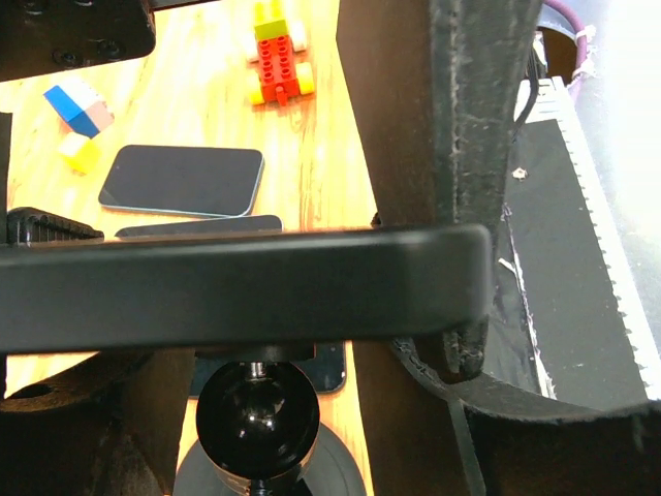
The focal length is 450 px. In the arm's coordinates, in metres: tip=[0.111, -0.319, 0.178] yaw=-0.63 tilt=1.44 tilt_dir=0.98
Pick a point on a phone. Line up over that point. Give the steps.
Phone: pixel (193, 181)
Spot straight below the gripper: (338, 408)
Error right in the picture ~ -0.114 m
Error up in the picture ~ 0.194 m
Picture right, in the arm's axes = (cos(yaw), sin(yaw)) = (cos(-0.63), sin(-0.63)) = (0.808, -0.589)
Picture up, in the arm's axes = (-sin(yaw), cos(yaw)) = (0.589, 0.808)
Move = error right * picture right + error up * picture up = -0.114 * (0.808, -0.589) + 0.194 * (0.589, 0.808) = (0.022, 0.224) m
Target = tip + move = (0.111, -0.319) + (0.022, 0.224) = (0.133, -0.095) m
Length of the move = sqrt(0.022**2 + 0.224**2) = 0.225 m
Lined up to begin with (within 0.02 m)? 0.225 >= 0.02, so no
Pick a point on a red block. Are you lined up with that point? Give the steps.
Red block: pixel (276, 69)
Spot straight below the gripper: (338, 408)
Error right in the picture ~ -0.035 m
Error up in the picture ~ 0.294 m
Picture right, in the arm's axes = (cos(yaw), sin(yaw)) = (cos(-0.63), sin(-0.63)) = (0.808, -0.589)
Picture up, in the arm's axes = (-sin(yaw), cos(yaw)) = (0.589, 0.808)
Move = error right * picture right + error up * picture up = -0.035 * (0.808, -0.589) + 0.294 * (0.589, 0.808) = (0.145, 0.258) m
Target = tip + move = (0.111, -0.319) + (0.145, 0.258) = (0.256, -0.061) m
Length of the move = sqrt(0.145**2 + 0.258**2) = 0.296 m
Lined up (within 0.02 m)? 0.296 >= 0.02, so no
